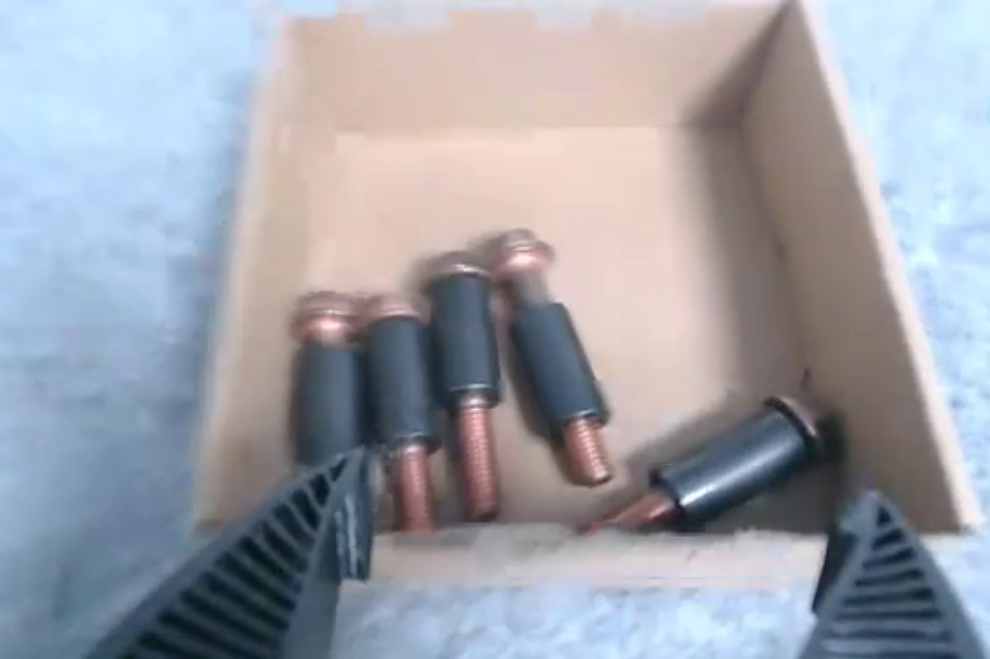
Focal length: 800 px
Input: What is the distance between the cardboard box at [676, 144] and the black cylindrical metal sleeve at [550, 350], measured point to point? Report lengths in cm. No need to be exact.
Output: 10 centimetres
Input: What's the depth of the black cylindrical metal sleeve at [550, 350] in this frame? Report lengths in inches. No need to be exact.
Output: 8 inches
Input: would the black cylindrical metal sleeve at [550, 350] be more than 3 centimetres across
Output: No
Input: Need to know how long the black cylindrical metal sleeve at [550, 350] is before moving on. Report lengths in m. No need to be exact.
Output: 0.03 metres
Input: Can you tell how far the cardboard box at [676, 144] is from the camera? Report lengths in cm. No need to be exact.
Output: 27 centimetres
